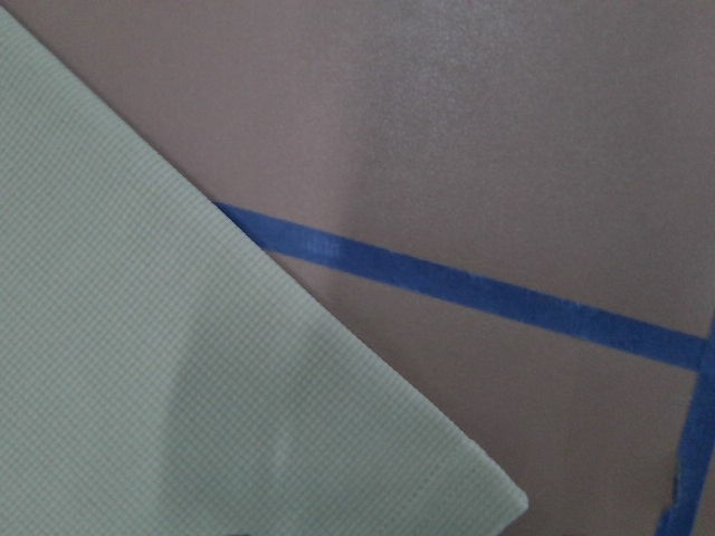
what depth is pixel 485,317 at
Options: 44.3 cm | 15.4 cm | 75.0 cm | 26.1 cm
15.4 cm
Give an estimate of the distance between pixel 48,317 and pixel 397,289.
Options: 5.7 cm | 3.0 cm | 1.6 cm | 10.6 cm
10.6 cm
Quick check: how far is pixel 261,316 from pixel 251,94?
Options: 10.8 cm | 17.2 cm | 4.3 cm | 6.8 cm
6.8 cm
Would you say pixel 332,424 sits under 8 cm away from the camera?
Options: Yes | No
No
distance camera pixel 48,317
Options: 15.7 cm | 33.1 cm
15.7 cm
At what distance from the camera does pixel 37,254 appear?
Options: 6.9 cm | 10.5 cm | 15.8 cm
15.8 cm
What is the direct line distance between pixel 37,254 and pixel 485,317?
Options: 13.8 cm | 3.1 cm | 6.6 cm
13.8 cm
